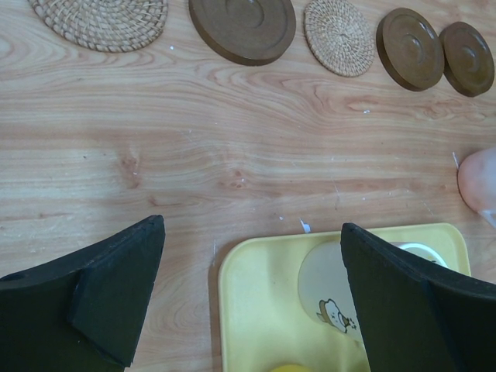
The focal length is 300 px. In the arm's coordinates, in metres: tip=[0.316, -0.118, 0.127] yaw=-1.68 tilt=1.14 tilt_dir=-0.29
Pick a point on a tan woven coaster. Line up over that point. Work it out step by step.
Tan woven coaster: at (98, 25)
Spot straight below the gripper: (200, 238)
Error right in the picture ≈ -0.099 m
Error up in the picture ≈ 0.167 m
Picture right, in the arm's axes = (cos(yaw), sin(yaw)) = (cos(-1.68), sin(-1.68)) = (-0.109, -0.994)
Picture up, in the arm's axes = (-sin(yaw), cos(yaw)) = (0.994, -0.109)
Move = error right · picture right + error up · picture up = -0.099 · (-0.109, -0.994) + 0.167 · (0.994, -0.109) = (0.177, 0.080) m
New position = tip + move = (0.316, -0.118) + (0.177, 0.080) = (0.493, -0.038) m
Length of the move = √(0.177² + 0.080²) = 0.194 m
Already lined up (within 0.02 m)? 0.194 ≥ 0.02, so no
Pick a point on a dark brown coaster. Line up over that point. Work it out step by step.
Dark brown coaster: at (250, 32)
Spot straight below the gripper: (200, 238)
Error right in the picture ≈ 0.032 m
Error up in the picture ≈ 0.200 m
Picture right, in the arm's axes = (cos(yaw), sin(yaw)) = (cos(-1.68), sin(-1.68)) = (-0.109, -0.994)
Picture up, in the arm's axes = (-sin(yaw), cos(yaw)) = (0.994, -0.109)
Move = error right · picture right + error up · picture up = 0.032 · (-0.109, -0.994) + 0.200 · (0.994, -0.109) = (0.195, -0.054) m
New position = tip + move = (0.316, -0.118) + (0.195, -0.054) = (0.511, -0.172) m
Length of the move = √(0.195² + (-0.054)²) = 0.202 m
Already lined up (within 0.02 m)? 0.202 ≥ 0.02, so no
